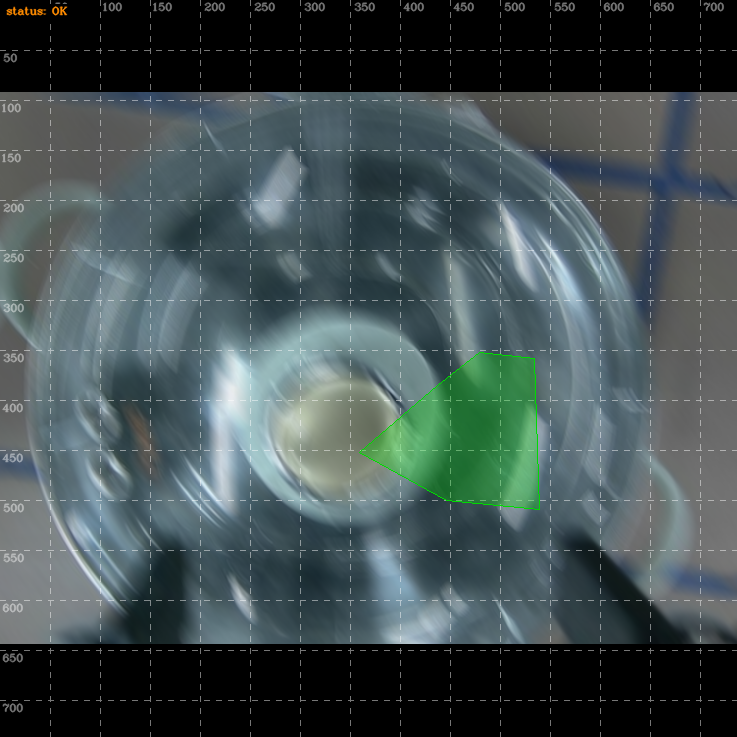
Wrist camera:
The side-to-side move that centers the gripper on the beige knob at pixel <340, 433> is 7 millimeters left.
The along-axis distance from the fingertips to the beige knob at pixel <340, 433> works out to 21 millimeters.
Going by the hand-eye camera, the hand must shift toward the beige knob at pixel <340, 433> up.
